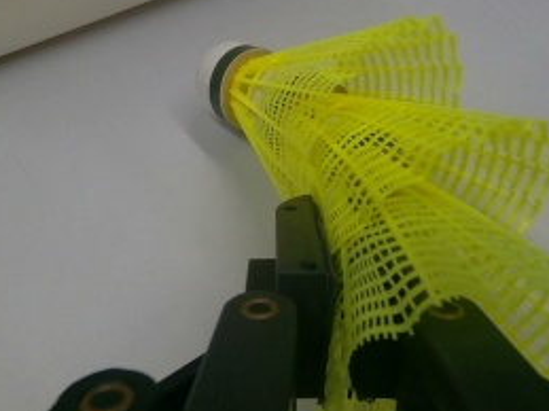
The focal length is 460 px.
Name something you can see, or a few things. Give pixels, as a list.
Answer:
- shuttlecock (391, 174)

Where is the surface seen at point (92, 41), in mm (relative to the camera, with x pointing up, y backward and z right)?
(69, -195, -76)

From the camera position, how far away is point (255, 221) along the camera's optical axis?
141 millimetres

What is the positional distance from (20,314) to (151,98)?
88 mm

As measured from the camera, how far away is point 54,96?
0.576ft

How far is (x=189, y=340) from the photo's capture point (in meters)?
0.121

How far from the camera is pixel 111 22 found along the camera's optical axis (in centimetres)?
20.2

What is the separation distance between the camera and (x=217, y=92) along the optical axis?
0.135m

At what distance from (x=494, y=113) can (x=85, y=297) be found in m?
0.150

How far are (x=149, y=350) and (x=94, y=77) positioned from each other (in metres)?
0.114

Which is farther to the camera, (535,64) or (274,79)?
(535,64)

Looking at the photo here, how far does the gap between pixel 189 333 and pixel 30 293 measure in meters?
0.047

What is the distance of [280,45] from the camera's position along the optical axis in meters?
0.191

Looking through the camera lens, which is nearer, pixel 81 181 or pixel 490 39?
pixel 81 181

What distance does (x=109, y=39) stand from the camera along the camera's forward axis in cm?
19.5

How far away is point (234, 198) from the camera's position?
0.147 meters

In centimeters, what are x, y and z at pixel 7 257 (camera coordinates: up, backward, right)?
(-1.5, -13.6, -7.8)

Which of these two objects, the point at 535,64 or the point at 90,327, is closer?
the point at 90,327
